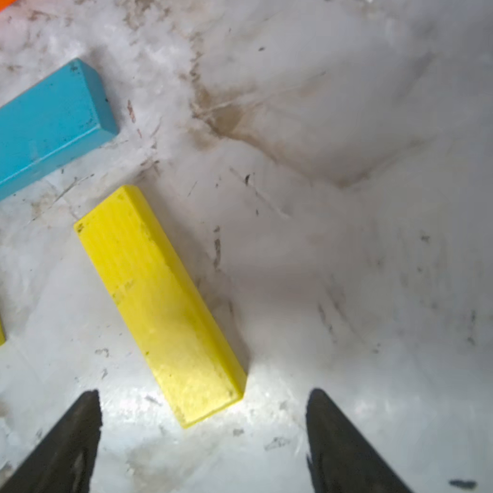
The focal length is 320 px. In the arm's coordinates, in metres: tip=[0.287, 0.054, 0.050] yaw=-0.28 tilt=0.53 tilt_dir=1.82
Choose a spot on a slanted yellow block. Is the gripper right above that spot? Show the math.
Slanted yellow block: pixel (189, 356)
Where the gripper would land: (224, 371)
Offset right in the image: about -0.013 m
Offset up in the image: about 0.003 m
Image right, in the arm's axes = (cos(yaw), sin(yaw)) = (cos(-0.28), sin(-0.28)) = (0.961, -0.276)
Image up, in the arm's axes = (-sin(yaw), cos(yaw)) = (0.276, 0.961)
Move = offset right * image right + offset up * image up = -0.013 * (0.961, -0.276) + 0.003 * (0.276, 0.961) = (-0.012, 0.006) m
Goal = tip + move = (0.287, 0.054) + (-0.012, 0.006) = (0.275, 0.060) m
Length of the move = sqrt((-0.012)^2 + 0.006^2) = 0.013 m
Lined up (within 0.02 m)? 0.013 < 0.02, so yes
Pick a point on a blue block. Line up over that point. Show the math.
Blue block: pixel (57, 121)
Where the gripper would land: (224, 371)
Offset right in the image: about -0.070 m
Offset up in the image: about 0.090 m
Image right, in the arm's axes = (cos(yaw), sin(yaw)) = (cos(-0.28), sin(-0.28)) = (0.961, -0.276)
Image up, in the arm's axes = (-sin(yaw), cos(yaw)) = (0.276, 0.961)
Move = offset right * image right + offset up * image up = -0.070 * (0.961, -0.276) + 0.090 * (0.276, 0.961) = (-0.042, 0.106) m
Goal = tip + move = (0.287, 0.054) + (-0.042, 0.106) = (0.245, 0.160) m
Length of the move = sqrt((-0.042)^2 + 0.106^2) = 0.114 m
Already lined up (within 0.02 m)? 0.114 >= 0.02, so no
